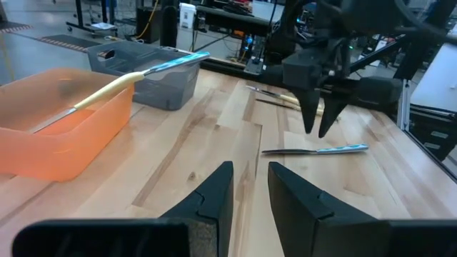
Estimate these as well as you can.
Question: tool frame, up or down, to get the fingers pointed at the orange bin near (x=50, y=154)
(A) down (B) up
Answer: A

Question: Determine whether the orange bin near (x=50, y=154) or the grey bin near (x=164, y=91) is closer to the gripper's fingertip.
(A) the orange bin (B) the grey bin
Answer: A

